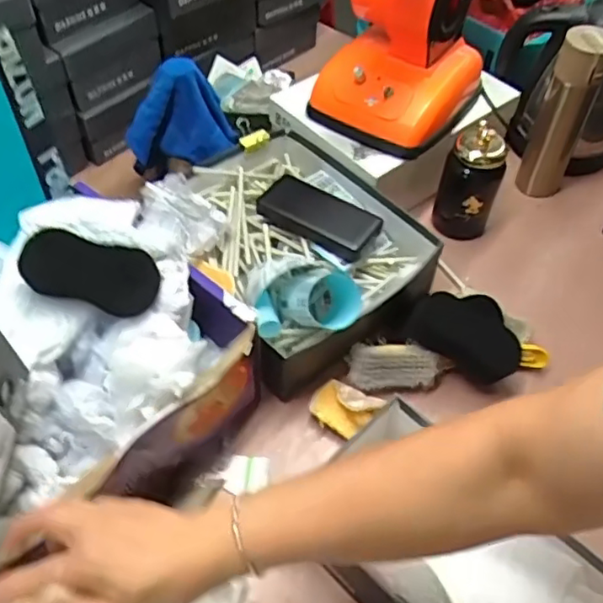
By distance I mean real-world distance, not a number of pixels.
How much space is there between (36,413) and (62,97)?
0.48 metres

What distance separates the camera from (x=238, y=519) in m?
0.41

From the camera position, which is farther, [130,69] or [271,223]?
[130,69]

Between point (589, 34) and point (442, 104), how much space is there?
19.4cm

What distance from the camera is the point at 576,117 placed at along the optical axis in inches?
33.96

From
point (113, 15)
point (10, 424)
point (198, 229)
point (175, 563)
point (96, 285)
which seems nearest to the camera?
point (175, 563)

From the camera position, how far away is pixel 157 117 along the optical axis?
2.626ft

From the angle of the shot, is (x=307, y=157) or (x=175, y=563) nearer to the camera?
(x=175, y=563)

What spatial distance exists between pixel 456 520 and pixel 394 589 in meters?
0.17

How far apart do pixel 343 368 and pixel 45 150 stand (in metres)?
0.41

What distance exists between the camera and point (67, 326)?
60.1 cm

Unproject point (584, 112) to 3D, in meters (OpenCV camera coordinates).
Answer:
(0.390, -0.260, 0.864)

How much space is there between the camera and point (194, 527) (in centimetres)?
41.8

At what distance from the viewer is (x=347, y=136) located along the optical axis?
2.724 feet

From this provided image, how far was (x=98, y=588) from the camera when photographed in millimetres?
398

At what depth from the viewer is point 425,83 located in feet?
2.72

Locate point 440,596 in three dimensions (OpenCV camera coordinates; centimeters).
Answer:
(11.4, 24.1, 51.4)

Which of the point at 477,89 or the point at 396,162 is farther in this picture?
the point at 477,89

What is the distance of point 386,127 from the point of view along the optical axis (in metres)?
0.81

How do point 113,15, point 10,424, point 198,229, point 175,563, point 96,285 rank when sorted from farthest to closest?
point 113,15
point 198,229
point 96,285
point 10,424
point 175,563

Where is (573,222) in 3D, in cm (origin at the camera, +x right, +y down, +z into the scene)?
(39.5, -11.4, 91.3)

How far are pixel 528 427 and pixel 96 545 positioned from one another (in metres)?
0.28

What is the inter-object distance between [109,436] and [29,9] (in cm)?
53.3
